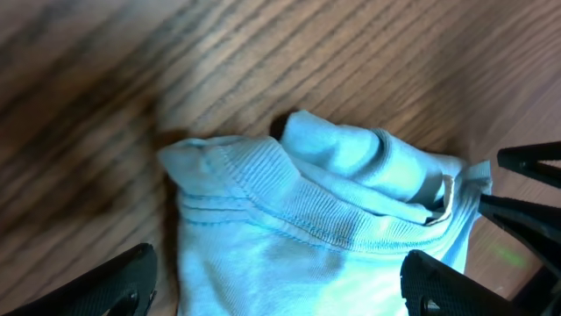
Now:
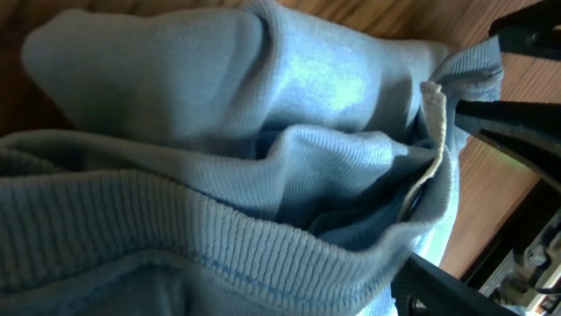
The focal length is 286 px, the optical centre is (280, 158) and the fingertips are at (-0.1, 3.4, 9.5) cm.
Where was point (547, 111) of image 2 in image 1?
[536, 206]
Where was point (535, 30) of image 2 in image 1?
[523, 160]
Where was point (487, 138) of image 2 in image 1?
[497, 220]
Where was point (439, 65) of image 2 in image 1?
[460, 172]
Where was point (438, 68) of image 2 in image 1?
[460, 174]
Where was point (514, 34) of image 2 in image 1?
[511, 160]
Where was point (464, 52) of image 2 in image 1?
[472, 167]
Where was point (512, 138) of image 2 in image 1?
[515, 222]
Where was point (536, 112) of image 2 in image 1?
[529, 207]
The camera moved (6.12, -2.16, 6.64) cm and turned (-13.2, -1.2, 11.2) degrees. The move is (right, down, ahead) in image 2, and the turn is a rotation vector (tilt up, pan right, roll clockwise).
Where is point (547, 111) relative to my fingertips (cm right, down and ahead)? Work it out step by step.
Match in image 1: (536, 206)
Lens distortion: small, but the parallax is too slight for a reliable depth
Estimated depth ~ 8.8 cm
Right of the camera = (x - centre x) * depth / focal length = (547 - 280) * 8.8 / 286 = 8.2 cm
Down from the camera = (y - centre y) * depth / focal length = (111 - 158) * 8.8 / 286 = -1.4 cm
Offset = (right, down, depth) - fingertips = (8.2, -1.4, 8.8) - (-0.1, 3.4, 9.5) = (8.3, -4.8, -0.7) cm
If I closed now, would that point be between the fingertips? no
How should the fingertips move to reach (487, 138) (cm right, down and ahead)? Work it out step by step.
Match in image 1: (497, 220)
Lens distortion: small
With the camera's turn undone = (497, 220) rotated by (13.2, 1.2, -11.2) degrees = (507, 110)
Shift in y = 110 - 138 = -28 px
Pixels from centre = 110 - 158 = -48 px
Depth = (focal length * move down - pixels from centre * move ahead) / shift = (286 * (-2.16) - (-48) * 6.64) / (-28) = (-617.76 - (-318.72)) / (-28) = -299.04 / (-28) = 10.7 cm
Right of the camera ~ 7.9 cm
Down from the camera ~ -0.8 cm
Offset = (right, down, depth) - fingertips = (7.9, -0.8, 10.7) - (-0.1, 3.4, 9.5) = (8.0, -4.2, 1.2) cm
If I closed now, would that point be between the fingertips? no
